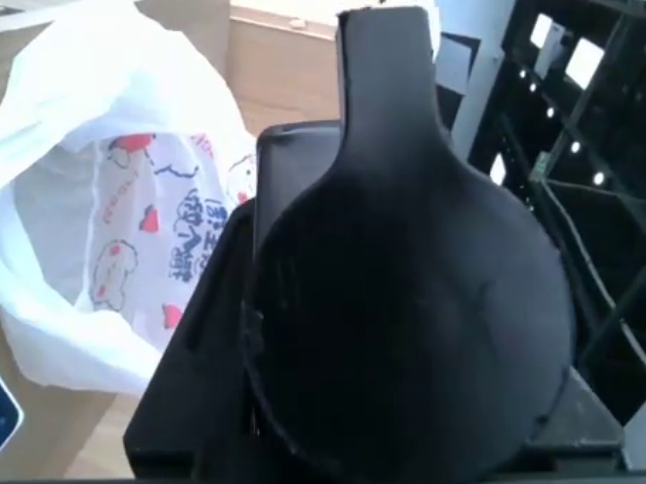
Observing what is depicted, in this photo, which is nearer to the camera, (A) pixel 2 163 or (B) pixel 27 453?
(A) pixel 2 163

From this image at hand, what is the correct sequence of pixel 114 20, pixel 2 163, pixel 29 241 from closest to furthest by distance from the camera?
pixel 2 163 → pixel 114 20 → pixel 29 241

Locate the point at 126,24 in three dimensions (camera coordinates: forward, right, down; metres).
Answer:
(0.298, -0.131, -0.145)

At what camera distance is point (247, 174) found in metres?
0.42

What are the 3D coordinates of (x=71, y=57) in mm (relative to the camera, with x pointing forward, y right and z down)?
(277, -157, -115)

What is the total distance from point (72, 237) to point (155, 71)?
20.0 cm

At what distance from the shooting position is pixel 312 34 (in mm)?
705

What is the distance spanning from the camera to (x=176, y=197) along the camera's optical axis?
482 millimetres

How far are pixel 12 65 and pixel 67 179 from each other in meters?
0.11

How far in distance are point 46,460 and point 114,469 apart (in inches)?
3.37

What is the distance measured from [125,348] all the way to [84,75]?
20.1cm

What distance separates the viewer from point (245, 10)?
0.71m

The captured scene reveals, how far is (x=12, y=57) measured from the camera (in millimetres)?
302

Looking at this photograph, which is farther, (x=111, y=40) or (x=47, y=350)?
(x=47, y=350)

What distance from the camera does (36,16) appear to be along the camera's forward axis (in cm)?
30.9

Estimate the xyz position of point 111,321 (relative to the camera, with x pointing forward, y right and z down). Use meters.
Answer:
(0.364, -0.171, 0.064)

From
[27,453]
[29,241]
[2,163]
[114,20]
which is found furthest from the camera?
[27,453]

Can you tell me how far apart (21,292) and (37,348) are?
7.4cm

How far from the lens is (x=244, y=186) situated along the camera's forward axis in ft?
1.38

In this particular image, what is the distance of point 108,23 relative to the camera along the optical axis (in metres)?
0.30

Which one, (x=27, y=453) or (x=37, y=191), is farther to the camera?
(x=27, y=453)

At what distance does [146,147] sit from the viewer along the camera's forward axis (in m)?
0.47

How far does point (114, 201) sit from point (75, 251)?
0.07m
